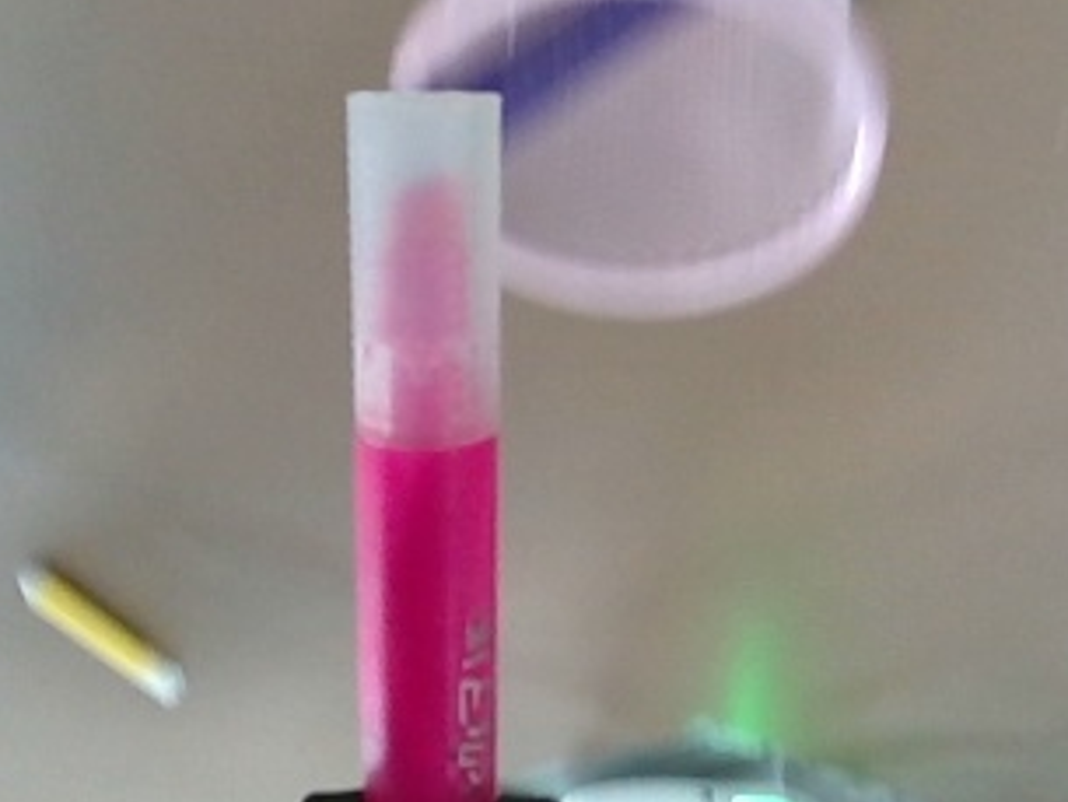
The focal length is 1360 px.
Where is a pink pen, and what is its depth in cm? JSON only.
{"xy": [421, 145], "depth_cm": 12.8}
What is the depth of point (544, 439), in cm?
51.5
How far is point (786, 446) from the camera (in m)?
0.507
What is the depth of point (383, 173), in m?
0.129
